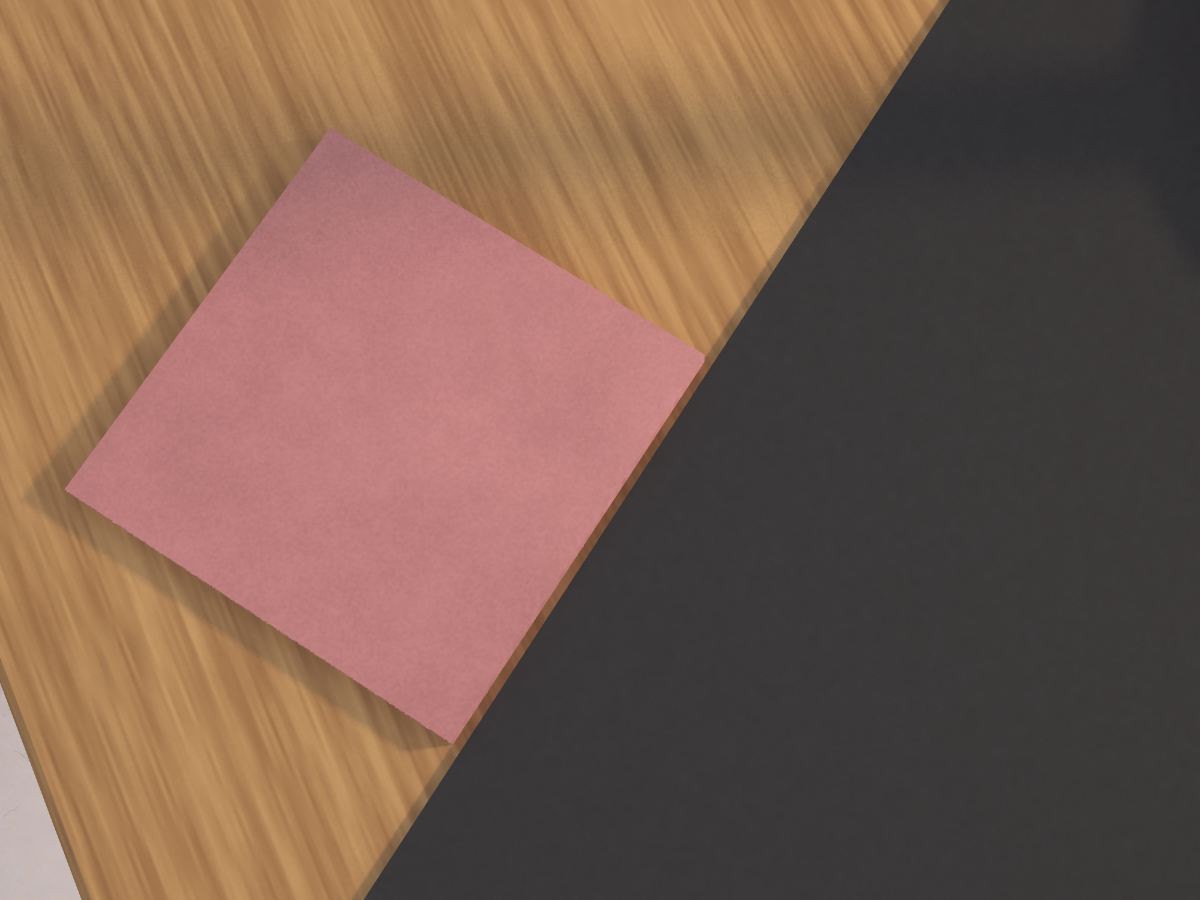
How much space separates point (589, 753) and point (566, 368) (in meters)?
0.07

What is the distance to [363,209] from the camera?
0.33m

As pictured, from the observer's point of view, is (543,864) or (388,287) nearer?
(543,864)

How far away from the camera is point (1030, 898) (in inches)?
11.88

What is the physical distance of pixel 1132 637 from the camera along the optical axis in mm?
312

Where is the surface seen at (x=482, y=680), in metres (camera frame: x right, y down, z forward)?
(-0.020, 0.039, 0.308)

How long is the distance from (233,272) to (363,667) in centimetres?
7.5

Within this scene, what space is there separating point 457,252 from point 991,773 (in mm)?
129

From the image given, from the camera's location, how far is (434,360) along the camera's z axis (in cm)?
32.2

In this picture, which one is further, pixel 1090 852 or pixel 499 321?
pixel 499 321

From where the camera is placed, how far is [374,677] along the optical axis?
0.31 m

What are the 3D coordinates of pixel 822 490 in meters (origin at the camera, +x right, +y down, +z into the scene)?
(0.039, 0.007, 0.319)

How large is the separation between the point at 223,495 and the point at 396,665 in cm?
4.2

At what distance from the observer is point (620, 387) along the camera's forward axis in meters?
0.32

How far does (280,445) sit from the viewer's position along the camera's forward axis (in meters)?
0.32

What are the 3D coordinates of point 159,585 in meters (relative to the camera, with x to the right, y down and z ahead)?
(-0.076, 0.023, 0.317)

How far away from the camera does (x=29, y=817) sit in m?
1.20

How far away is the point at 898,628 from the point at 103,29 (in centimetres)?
18.2

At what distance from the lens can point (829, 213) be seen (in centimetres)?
33.2
